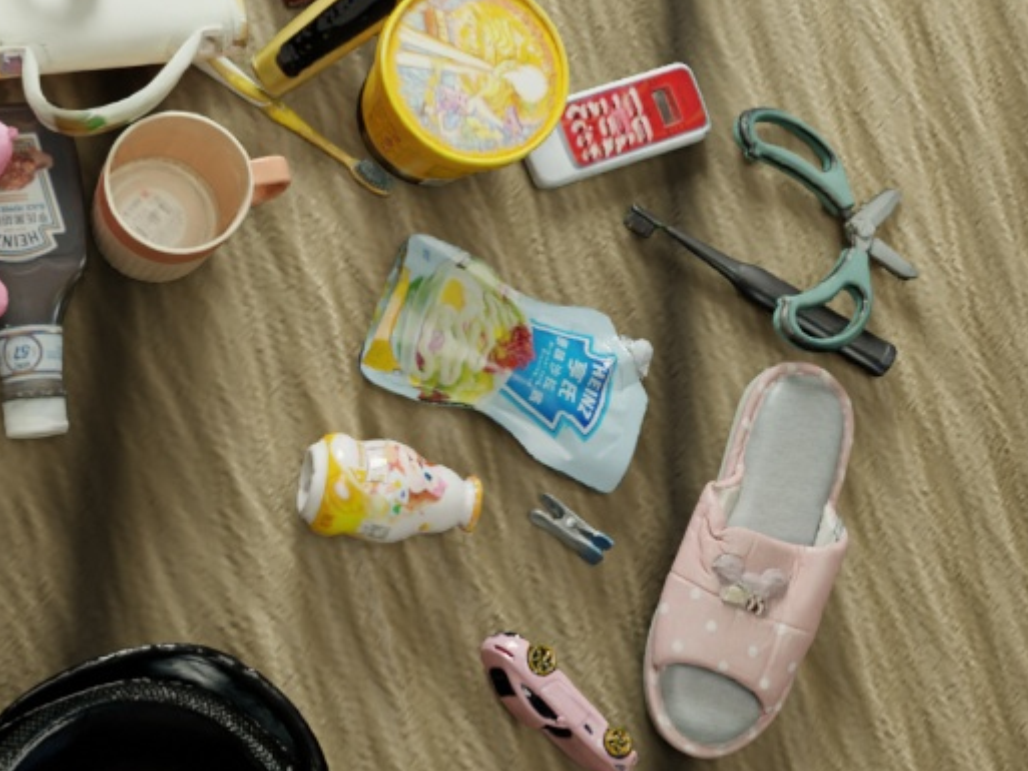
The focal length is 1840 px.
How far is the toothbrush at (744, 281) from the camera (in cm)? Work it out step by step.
Edge pixels: (628, 209), (891, 366)
Actual span across the line of sight ≈ 20.9 cm
Apparent span = sqrt((891 - 628)^2 + (366 - 209)^2) = 306 px
Depth = focal length * actual span / apparent span = 1840 * 20.9 / 306 = 125.7 cm
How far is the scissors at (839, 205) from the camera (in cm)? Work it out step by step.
Edge pixels: (790, 113), (839, 355)
Actual span across the line of sight ≈ 16.9 cm
Apparent span = sqrt((839 - 790)^2 + (355 - 113)^2) = 247 px
Depth = focal length * actual span / apparent span = 1840 * 16.9 / 247 = 125.9 cm
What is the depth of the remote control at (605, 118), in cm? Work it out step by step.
Edge pixels: (525, 161), (704, 102)
Actual span across the line of sight ≈ 12.6 cm
Apparent span = sqrt((704 - 525)^2 + (161 - 102)^2) = 188 px
Depth = focal length * actual span / apparent span = 1840 * 12.6 / 188 = 123.3 cm
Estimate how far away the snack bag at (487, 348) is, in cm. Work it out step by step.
Edge pixels: (382, 296), (643, 420)
Actual span across the line of sight ≈ 18.5 cm
Apparent span = sqrt((643 - 382)^2 + (420 - 296)^2) = 289 px
Depth = focal length * actual span / apparent span = 1840 * 18.5 / 289 = 117.8 cm
